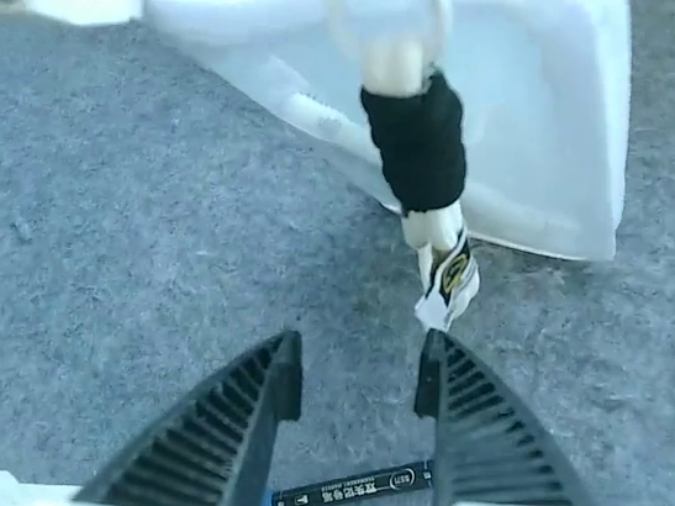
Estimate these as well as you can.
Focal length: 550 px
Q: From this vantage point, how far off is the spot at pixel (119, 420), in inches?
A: Depth: 11.4 in.
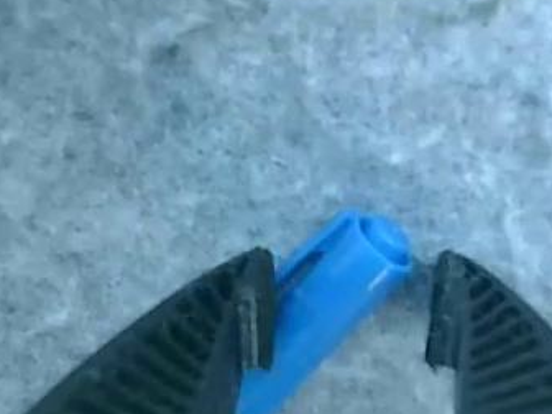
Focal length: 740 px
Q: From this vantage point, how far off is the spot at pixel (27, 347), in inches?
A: Depth: 5.5 in.
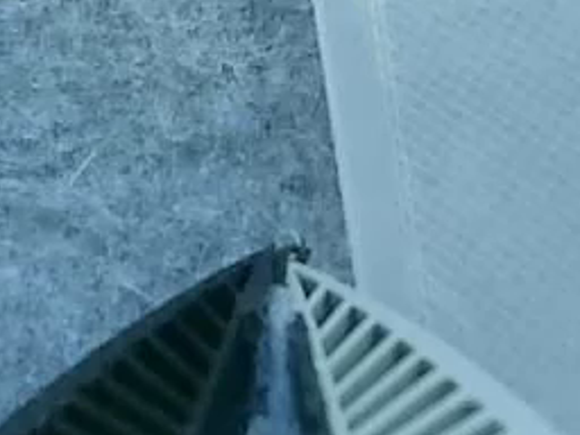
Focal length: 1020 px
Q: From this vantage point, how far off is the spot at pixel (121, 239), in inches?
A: Depth: 5.9 in.
